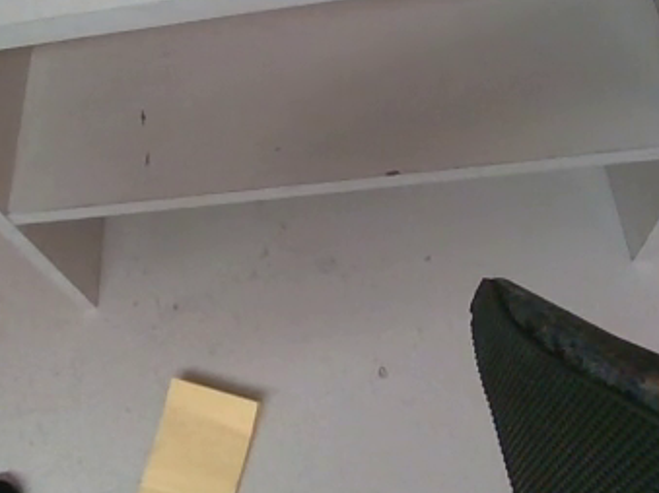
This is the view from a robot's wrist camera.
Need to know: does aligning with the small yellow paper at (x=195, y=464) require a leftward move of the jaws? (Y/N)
Y.

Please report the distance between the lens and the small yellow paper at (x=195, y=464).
16.2 inches.

